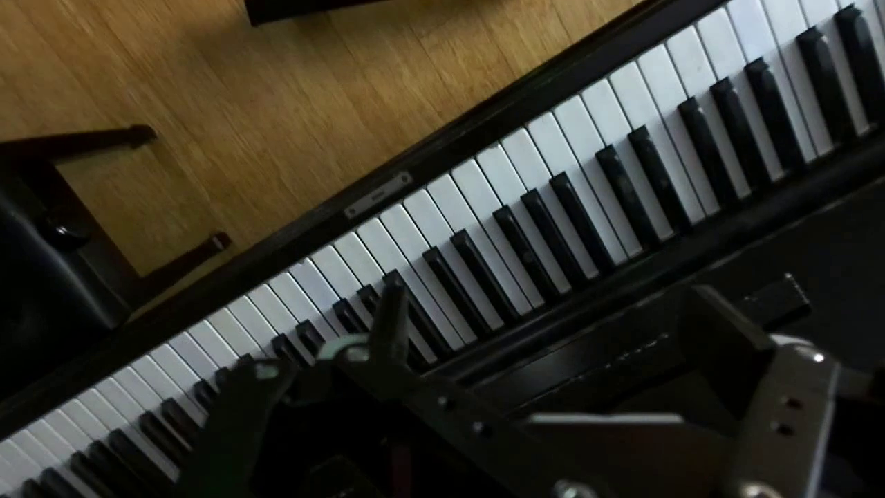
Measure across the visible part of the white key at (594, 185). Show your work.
Physical size ≈ 14.4 cm
Opposite edges: (565, 101), (622, 262)
Size in the image = √((622 - 565)² + (262 - 101)²) = 171 px
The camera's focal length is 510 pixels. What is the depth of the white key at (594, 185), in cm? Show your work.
Distance = focal length · physical size / size in the image = 510 · 14.4 / 171 = 42.9 cm
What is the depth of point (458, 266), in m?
0.44
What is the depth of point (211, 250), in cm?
115.7
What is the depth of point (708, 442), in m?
0.09
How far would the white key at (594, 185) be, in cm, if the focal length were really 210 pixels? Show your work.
Distance = focal length · physical size / size in the image = 210 · 14.4 / 171 = 17.7 cm
